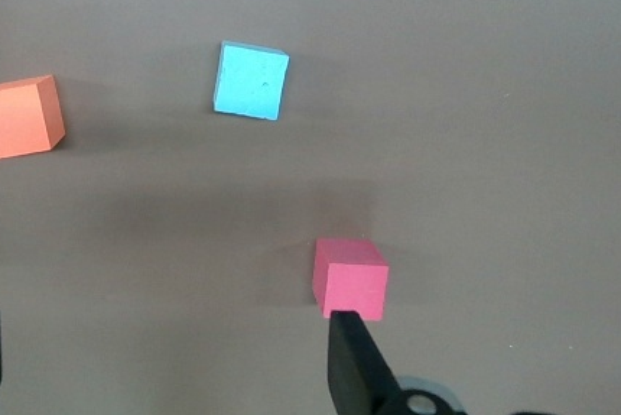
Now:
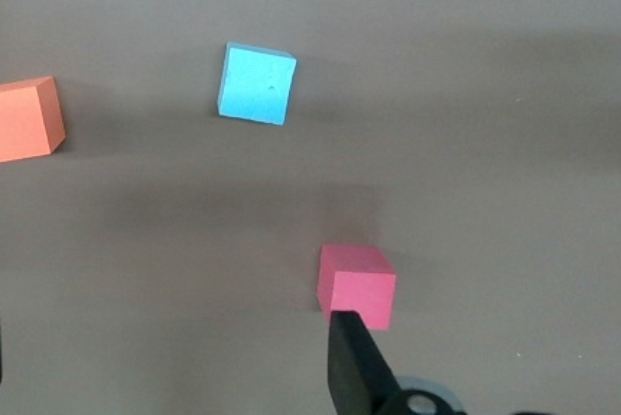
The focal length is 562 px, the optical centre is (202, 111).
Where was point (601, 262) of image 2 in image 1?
[590, 254]
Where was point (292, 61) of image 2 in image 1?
[285, 58]
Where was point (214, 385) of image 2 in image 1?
[212, 378]
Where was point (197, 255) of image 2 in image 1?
[194, 249]
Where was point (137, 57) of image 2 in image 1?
[135, 55]
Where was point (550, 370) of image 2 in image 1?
[542, 361]
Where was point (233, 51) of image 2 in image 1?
[227, 49]
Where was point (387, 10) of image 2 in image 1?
[378, 9]
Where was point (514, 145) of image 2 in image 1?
[503, 139]
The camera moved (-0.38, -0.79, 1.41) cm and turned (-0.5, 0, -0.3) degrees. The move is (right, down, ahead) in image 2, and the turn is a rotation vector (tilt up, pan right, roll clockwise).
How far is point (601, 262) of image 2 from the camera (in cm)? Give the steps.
In image 1: (590, 254)
Lens distortion: small
Without the rotation = (590, 254) rotated by (0.5, 0, 0.3) degrees = (588, 251)
Disparity in x = 588 - 601 = -13 px
Pixels from centre = 588 - 202 = 386 px
Depth = (focal length · move right - pixels from centre · move ahead) / disparity = (562 · (-0.38) - 386 · 1.41) / (-13) = (-213.56 - 544.26) / (-13) = -757.82 / (-13) = 58.3 cm
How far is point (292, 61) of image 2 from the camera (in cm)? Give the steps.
In image 1: (285, 58)
Lens distortion: small
Without the rotation = (285, 58) rotated by (0.5, 0, 0.3) degrees = (285, 53)
Disparity in y = 53 - 61 = -8 px, too small to triangulate
Depth by eye ≈ 48.2 cm
